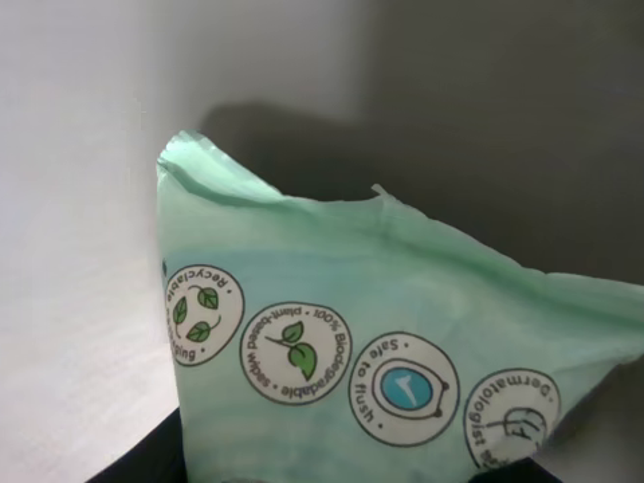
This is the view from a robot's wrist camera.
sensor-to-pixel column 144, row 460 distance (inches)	2
